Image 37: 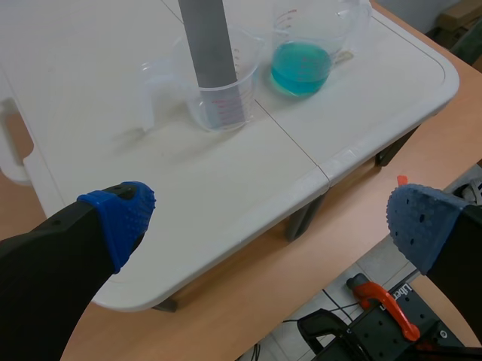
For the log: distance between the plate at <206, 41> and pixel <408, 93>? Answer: 274 mm
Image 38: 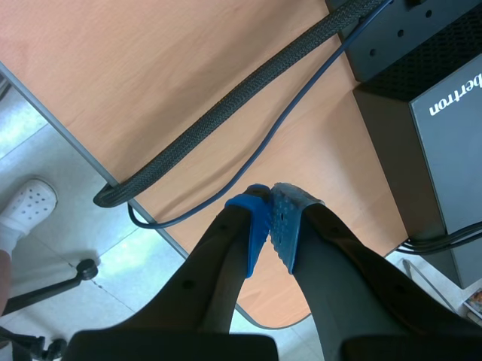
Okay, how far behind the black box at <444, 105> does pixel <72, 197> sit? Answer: 708 mm
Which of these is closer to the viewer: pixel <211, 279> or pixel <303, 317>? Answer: pixel <211, 279>
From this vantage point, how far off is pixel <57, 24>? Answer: 210 mm
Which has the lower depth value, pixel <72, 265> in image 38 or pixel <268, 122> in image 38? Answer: pixel <268, 122> in image 38
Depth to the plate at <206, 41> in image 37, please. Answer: 312 mm
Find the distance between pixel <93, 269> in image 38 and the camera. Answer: 1015 mm
